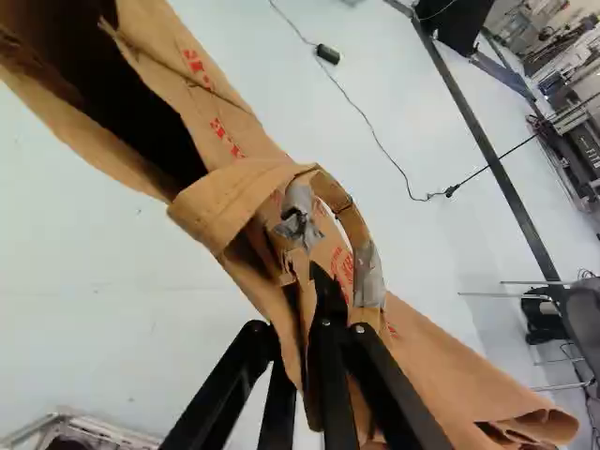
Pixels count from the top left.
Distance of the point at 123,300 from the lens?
I'd say 2.2 ft.

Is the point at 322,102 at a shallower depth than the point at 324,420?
no

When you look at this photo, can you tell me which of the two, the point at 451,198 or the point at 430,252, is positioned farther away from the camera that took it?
The point at 451,198 is more distant.

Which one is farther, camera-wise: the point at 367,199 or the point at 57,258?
It's the point at 367,199.

